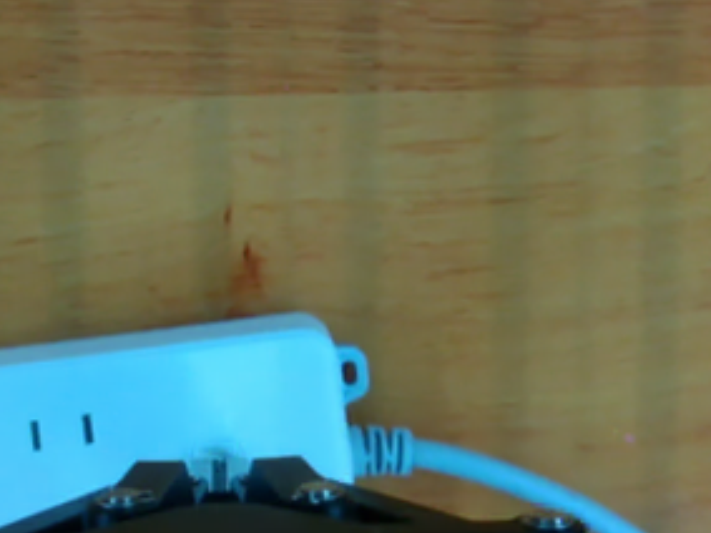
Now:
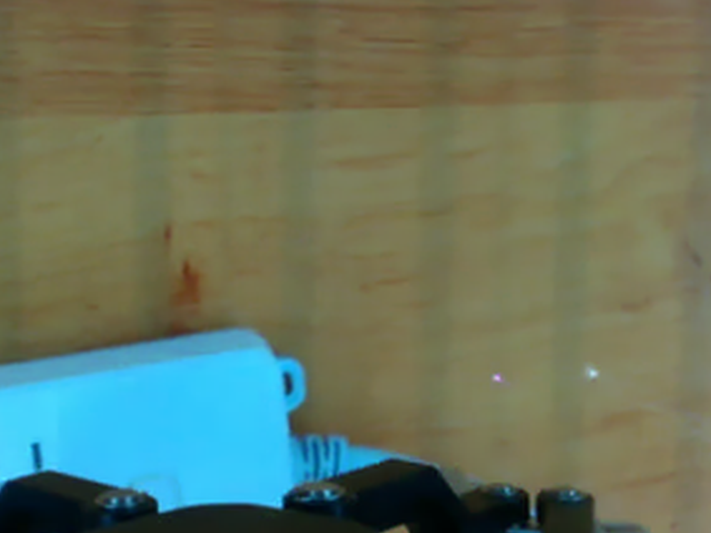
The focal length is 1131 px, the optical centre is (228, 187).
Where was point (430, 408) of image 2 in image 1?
[504, 406]
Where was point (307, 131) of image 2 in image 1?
[371, 113]
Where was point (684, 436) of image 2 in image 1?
out of view
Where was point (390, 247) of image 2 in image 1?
[459, 235]
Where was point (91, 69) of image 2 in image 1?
[152, 48]
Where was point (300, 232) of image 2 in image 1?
[363, 217]
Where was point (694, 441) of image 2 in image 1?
out of view
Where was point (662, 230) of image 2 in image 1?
out of view
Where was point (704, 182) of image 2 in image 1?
out of view
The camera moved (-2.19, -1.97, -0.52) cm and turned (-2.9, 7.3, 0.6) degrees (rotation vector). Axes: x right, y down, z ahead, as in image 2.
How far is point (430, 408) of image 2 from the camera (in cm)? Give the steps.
In image 1: (504, 406)
Lens distortion: small
With the camera's turn undone = (504, 406) rotated by (2.9, -7.3, -0.6) degrees = (355, 341)
Parallax in x = 355 - 430 = -75 px
Pixels from centre = 355 - 228 = 127 px
Depth = (focal length · move right - pixels from centre · move ahead) / parallax = (1131 · (-2.19) - 127 · (-0.52)) / (-75) = (-2476.89 - (-66.04)) / (-75) = -2410.85 / (-75) = 32.1 cm
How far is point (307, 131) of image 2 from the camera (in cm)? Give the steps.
In image 1: (371, 113)
Lens distortion: small
With the camera's turn undone = (371, 113) rotated by (2.9, -7.3, -0.6) degrees = (225, 55)
Parallax in x = 225 - 307 = -82 px
Pixels from centre = 225 - 228 = -3 px
Depth = (focal length · move right - pixels from centre · move ahead) / parallax = (1131 · (-2.19) - (-3) · (-0.52)) / (-82) = (-2476.89 - 1.56) / (-82) = -2478.45 / (-82) = 30.2 cm
